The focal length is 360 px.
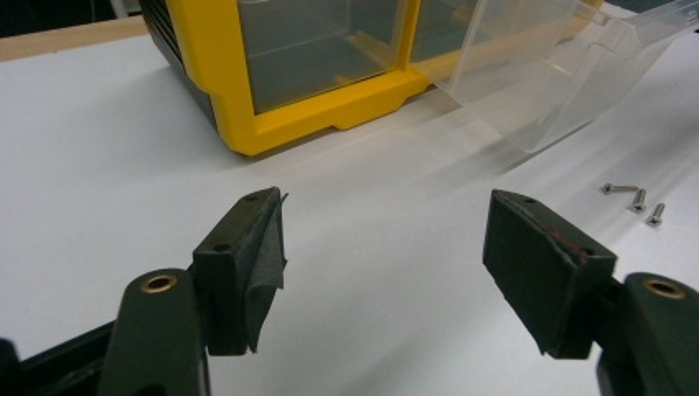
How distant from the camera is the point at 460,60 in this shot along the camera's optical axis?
0.217m

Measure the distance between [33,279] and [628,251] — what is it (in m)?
0.301

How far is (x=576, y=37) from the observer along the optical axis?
166mm

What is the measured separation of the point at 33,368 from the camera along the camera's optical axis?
2.22 inches

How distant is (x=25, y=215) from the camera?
0.185 m

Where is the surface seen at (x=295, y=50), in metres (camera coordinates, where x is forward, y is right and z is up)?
(0.197, -0.030, 0.082)

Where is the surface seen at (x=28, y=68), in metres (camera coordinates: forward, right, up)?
(0.275, -0.248, 0.100)

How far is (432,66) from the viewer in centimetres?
24.3

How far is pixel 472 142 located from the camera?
254 mm

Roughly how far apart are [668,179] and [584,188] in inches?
2.67

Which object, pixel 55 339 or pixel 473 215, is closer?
pixel 55 339

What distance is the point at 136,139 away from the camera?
23.1 cm

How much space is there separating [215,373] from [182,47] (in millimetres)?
142

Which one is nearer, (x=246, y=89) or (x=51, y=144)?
(x=246, y=89)

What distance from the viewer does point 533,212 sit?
84 millimetres

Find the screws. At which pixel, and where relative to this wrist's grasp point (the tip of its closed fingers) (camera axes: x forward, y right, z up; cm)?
(637,200), offset (10.9, 17.1, 0.6)

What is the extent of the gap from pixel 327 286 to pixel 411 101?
6.85 inches

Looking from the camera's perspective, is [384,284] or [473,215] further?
[473,215]
